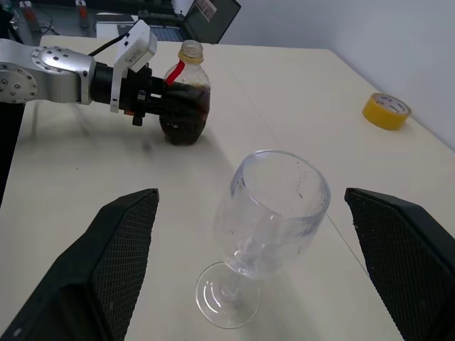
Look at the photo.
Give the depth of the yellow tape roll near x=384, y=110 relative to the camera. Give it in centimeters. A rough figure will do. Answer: About 59 cm.
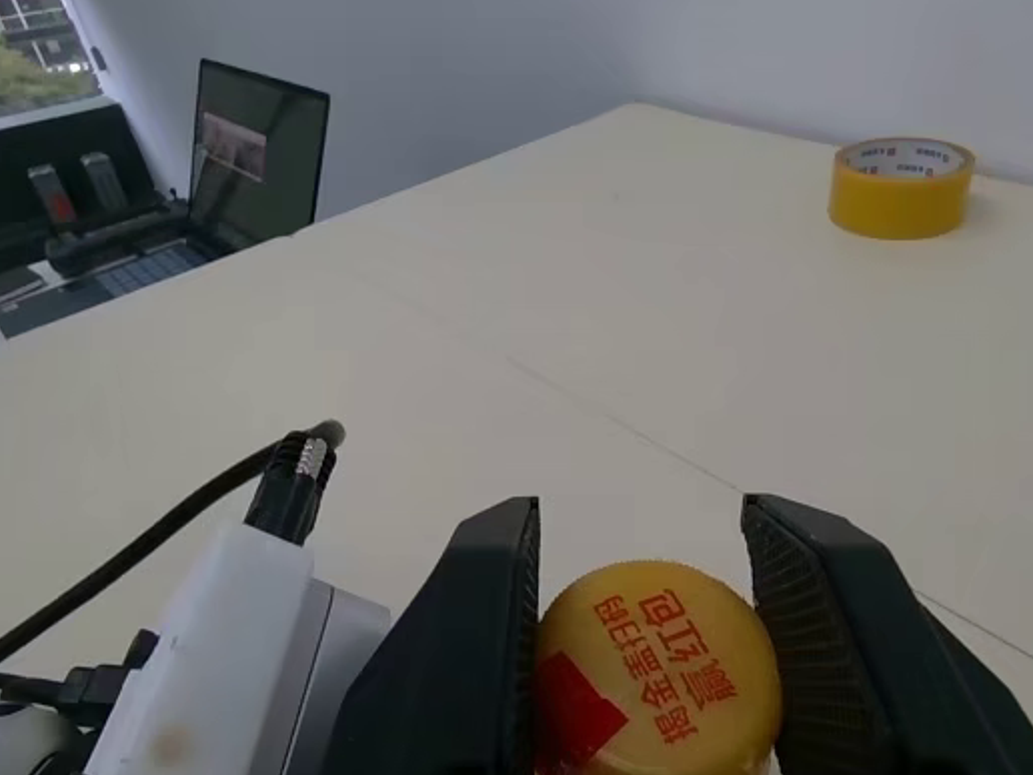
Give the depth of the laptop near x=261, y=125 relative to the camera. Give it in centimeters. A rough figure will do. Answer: About 90 cm.
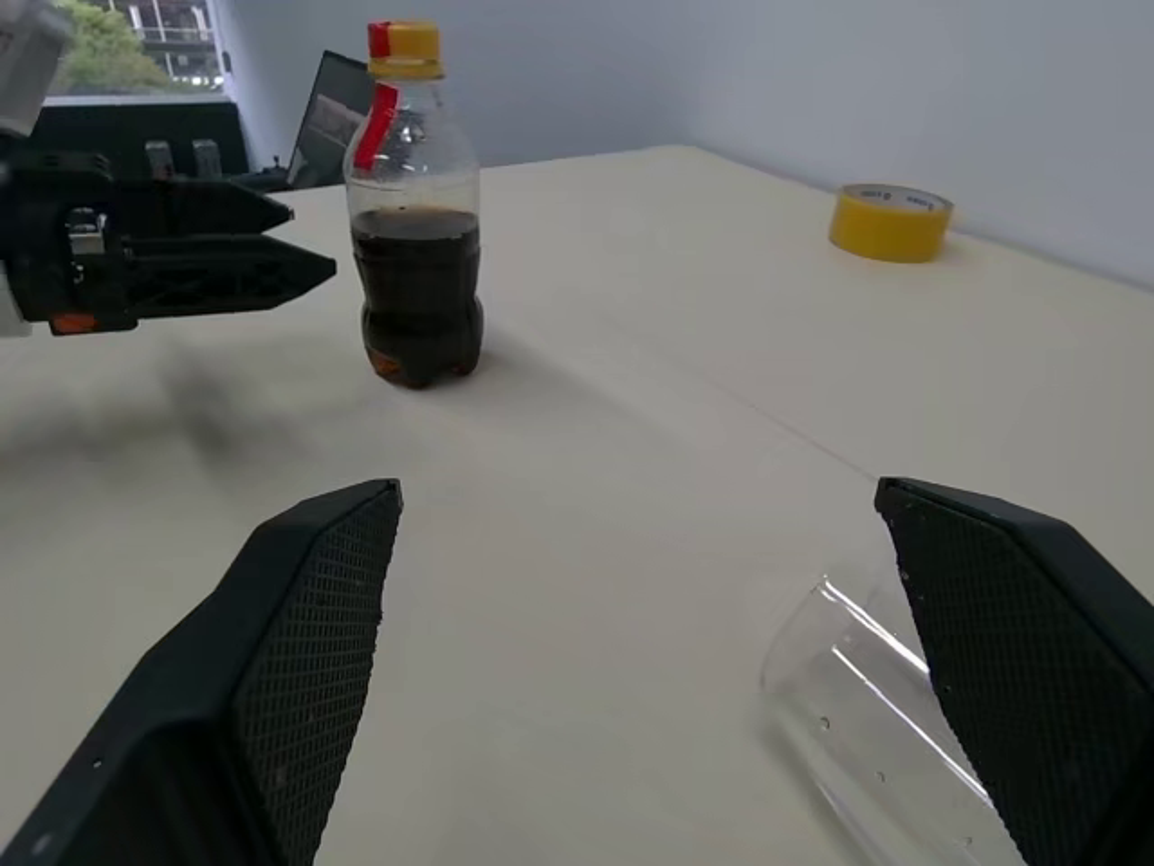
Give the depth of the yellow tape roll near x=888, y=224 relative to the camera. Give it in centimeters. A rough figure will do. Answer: About 54 cm.
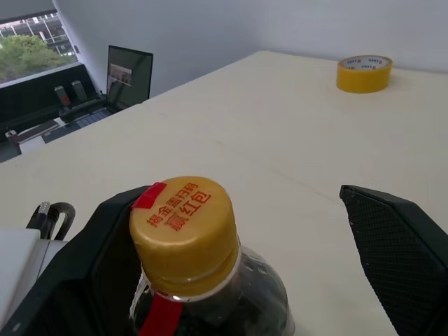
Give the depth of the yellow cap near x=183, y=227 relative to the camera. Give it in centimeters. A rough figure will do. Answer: About 7 cm.
